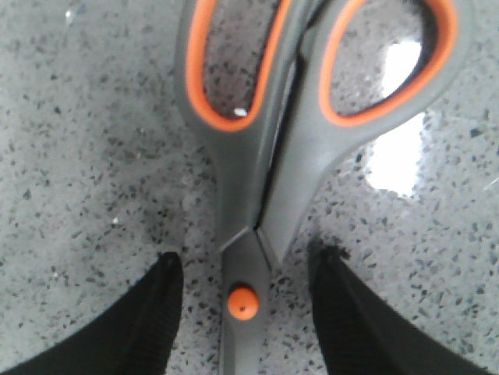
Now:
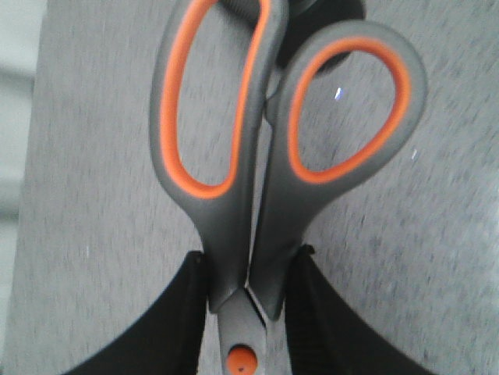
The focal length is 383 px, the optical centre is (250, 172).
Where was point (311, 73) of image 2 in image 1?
moved
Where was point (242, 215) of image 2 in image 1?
moved
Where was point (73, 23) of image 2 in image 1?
out of view
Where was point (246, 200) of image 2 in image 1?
moved
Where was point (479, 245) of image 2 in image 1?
out of view
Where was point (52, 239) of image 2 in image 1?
out of view
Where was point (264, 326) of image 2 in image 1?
moved
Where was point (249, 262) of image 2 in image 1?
moved
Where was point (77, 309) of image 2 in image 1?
out of view
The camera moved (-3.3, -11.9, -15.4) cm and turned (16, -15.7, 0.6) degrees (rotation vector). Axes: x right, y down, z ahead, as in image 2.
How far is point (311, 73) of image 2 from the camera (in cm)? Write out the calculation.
Same point in image 1: it moved, so can't triangulate
Depth by eye ≈ 10.9 cm
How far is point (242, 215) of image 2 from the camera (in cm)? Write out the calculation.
Same point in image 1: it moved, so can't triangulate
Depth by eye ≈ 11.7 cm
